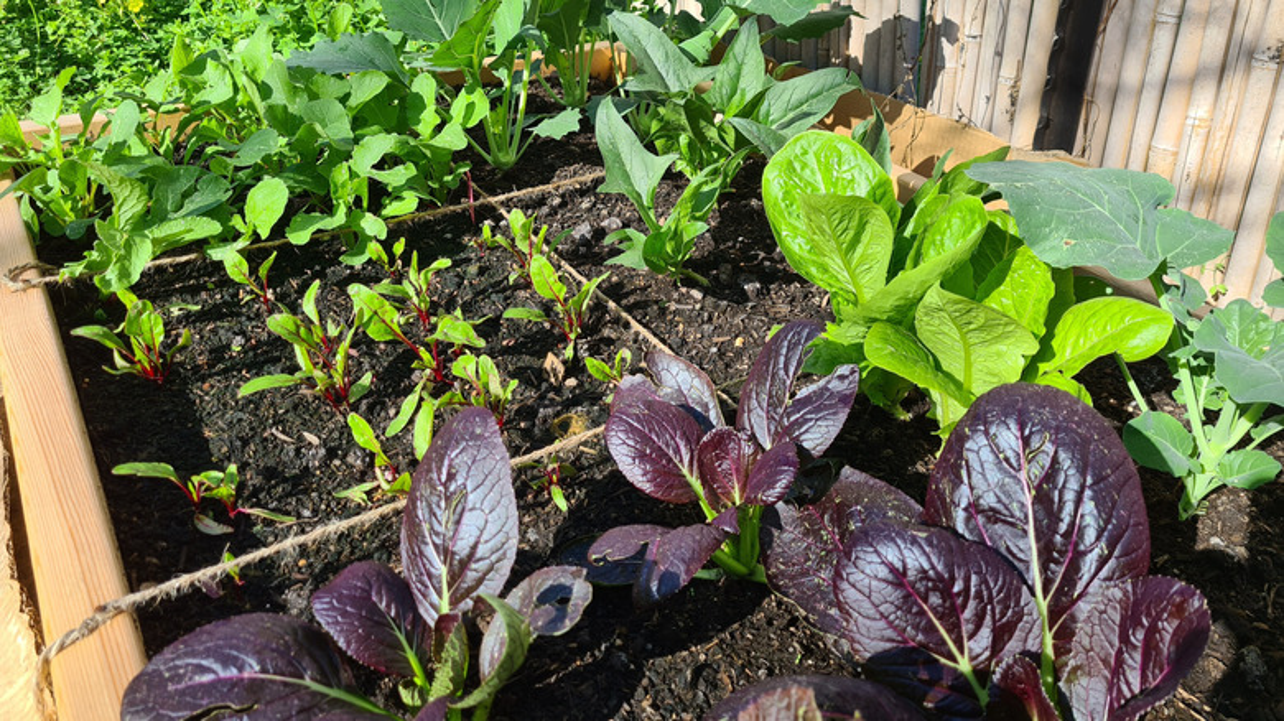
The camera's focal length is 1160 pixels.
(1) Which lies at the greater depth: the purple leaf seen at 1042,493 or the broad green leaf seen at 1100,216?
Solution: the broad green leaf
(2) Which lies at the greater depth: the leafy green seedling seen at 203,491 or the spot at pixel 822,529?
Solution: the leafy green seedling seen at 203,491
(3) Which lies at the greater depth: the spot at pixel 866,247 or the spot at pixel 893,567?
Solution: the spot at pixel 866,247
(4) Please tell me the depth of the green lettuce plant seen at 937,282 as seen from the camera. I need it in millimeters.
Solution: approx. 660 millimeters
